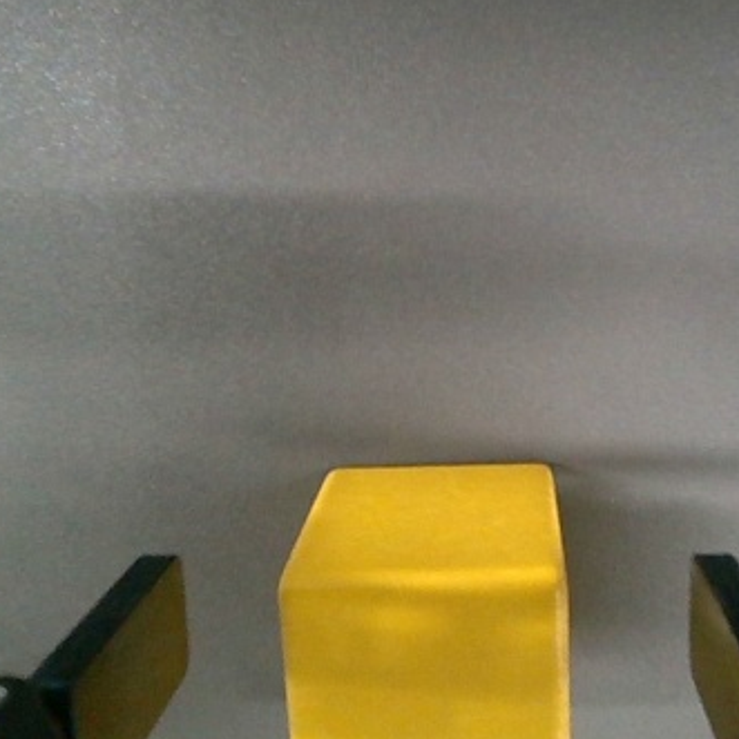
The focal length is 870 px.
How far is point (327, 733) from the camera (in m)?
0.142
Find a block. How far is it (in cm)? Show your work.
Position in the image: (423, 637)
Opposite edges: (282, 638), (568, 638)
Apparent size = 568 − 282 = 286 px
Actual size ≈ 4.7 cm
Distance from the camera = focal length × actual size / apparent size = 870 × 4.7 / 286 = 14.3 cm
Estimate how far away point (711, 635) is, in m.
0.136
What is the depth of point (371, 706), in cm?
14.2
